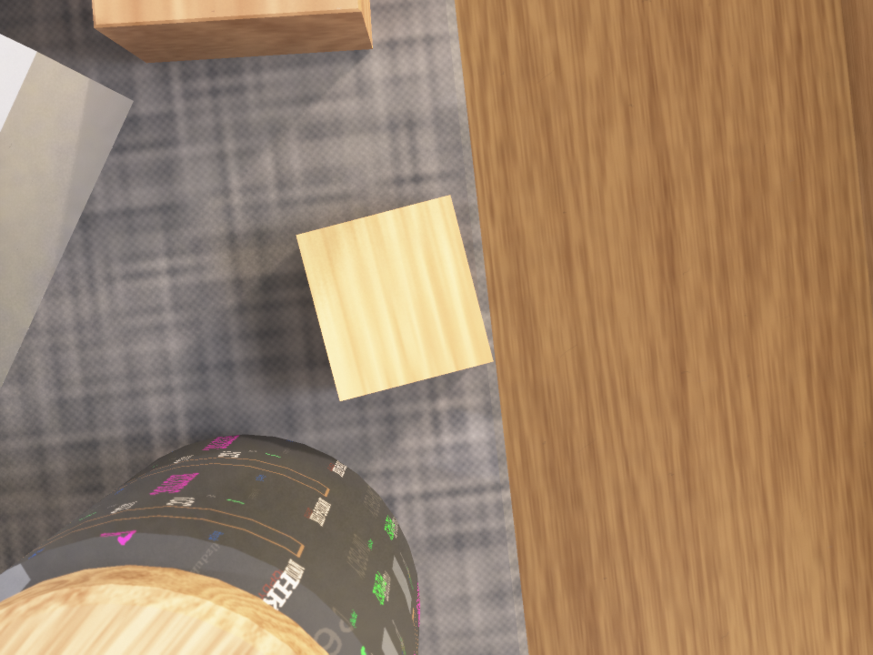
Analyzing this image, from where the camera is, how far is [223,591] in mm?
186

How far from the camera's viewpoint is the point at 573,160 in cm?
122.2

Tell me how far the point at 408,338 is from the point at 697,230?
3.196ft

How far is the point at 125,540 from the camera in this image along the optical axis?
19.7 cm

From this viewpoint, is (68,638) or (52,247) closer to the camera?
(68,638)

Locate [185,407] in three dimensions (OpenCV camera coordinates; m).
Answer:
(-0.055, 0.017, 0.312)

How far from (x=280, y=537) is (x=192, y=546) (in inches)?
0.85

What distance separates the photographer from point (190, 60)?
0.308m

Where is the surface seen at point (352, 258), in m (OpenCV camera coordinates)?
(-0.016, -0.013, 0.281)

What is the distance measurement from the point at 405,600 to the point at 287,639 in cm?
7.9

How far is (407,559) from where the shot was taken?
29.3 centimetres

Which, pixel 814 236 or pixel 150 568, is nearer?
pixel 150 568

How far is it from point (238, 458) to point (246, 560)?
2.95 inches

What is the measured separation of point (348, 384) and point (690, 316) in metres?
0.975

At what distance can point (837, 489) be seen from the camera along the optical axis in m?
1.237

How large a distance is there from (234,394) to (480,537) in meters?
0.062

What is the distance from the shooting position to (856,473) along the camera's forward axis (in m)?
1.236

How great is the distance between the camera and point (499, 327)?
1229mm

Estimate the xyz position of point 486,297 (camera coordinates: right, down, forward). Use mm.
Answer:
(11, -7, 312)

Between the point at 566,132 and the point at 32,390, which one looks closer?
the point at 32,390

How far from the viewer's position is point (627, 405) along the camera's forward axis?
1233 millimetres

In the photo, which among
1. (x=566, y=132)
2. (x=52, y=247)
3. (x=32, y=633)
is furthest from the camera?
(x=566, y=132)

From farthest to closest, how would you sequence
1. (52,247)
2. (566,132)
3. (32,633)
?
(566,132)
(52,247)
(32,633)
